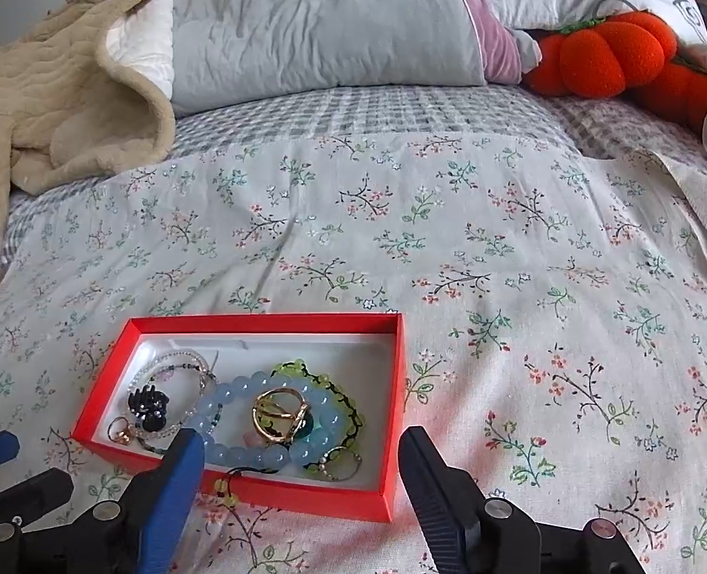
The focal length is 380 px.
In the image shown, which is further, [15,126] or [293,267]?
[15,126]

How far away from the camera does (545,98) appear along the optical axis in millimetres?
606

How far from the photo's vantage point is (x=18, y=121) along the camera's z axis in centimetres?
61.4

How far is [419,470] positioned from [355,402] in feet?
0.297

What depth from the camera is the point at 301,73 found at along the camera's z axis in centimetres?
59.9

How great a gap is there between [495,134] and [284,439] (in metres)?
0.388

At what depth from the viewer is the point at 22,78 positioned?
60.2 centimetres

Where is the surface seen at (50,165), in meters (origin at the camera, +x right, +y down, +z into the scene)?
(-0.706, -0.327, 0.683)

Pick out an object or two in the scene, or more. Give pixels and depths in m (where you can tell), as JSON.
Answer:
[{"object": "grey pillow", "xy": [325, 16], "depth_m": 0.530}, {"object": "green bracelet", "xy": [327, 384]}, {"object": "red box", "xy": [394, 396], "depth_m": 0.157}, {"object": "gold ring", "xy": [282, 412]}, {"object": "black hair clip", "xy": [148, 406], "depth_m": 0.182}, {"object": "blue bead bracelet", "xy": [238, 396]}]

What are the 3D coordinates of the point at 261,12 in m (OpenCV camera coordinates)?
(-0.144, -0.512, 0.560)

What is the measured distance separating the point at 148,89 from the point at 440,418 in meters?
0.562

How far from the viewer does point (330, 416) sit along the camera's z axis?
0.558 feet

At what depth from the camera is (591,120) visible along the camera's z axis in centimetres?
48.3

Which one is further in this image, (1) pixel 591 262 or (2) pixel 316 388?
(1) pixel 591 262

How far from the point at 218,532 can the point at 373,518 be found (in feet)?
0.279

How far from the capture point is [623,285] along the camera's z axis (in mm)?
257

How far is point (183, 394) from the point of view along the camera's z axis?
7.92 inches

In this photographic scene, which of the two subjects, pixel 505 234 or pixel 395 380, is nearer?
pixel 395 380
